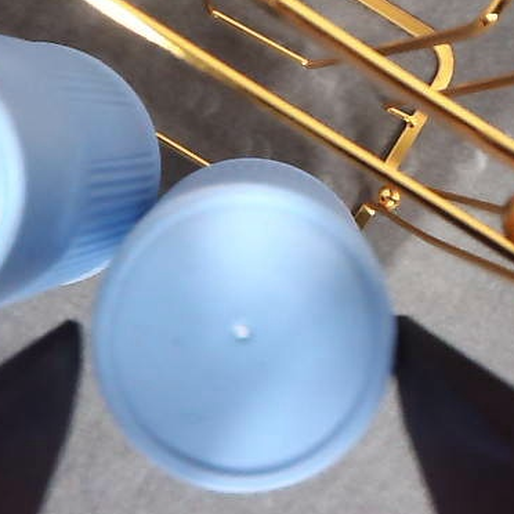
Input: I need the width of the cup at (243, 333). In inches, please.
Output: 2 in.
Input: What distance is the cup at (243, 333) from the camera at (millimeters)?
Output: 115 mm.
